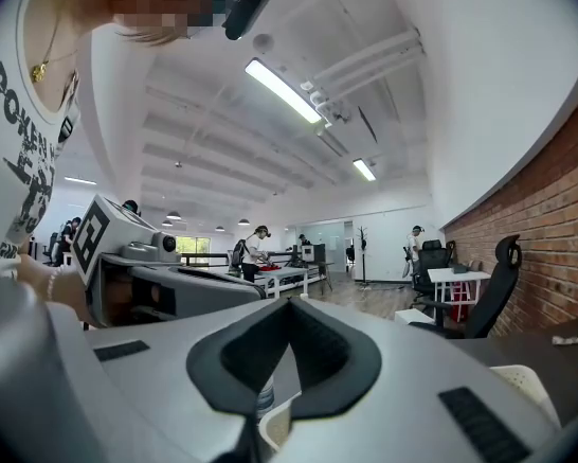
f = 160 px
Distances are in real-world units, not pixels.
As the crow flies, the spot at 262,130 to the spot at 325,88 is 1.89 m.
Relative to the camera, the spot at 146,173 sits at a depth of 3.83 m.
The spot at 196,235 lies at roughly 5.27 m from the camera.
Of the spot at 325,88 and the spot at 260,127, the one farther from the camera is the spot at 260,127.
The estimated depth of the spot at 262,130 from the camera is 2.90 m.
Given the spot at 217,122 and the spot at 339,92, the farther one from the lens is the spot at 217,122.
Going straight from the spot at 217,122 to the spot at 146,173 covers 3.44 m.
